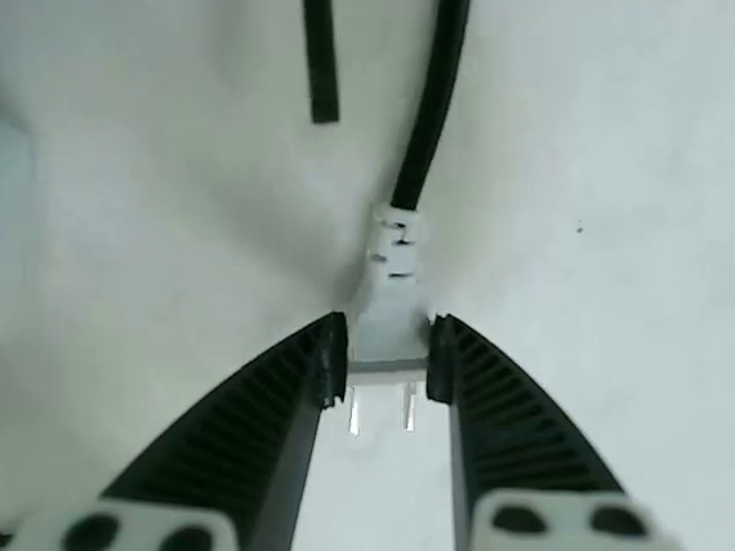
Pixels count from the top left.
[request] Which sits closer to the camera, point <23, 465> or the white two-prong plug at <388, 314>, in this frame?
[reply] The white two-prong plug at <388, 314>
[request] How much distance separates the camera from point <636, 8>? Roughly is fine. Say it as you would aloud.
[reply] Ten centimetres
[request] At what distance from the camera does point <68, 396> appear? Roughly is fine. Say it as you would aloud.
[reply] Fifteen centimetres
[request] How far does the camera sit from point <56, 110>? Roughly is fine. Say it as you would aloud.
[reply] Twelve centimetres
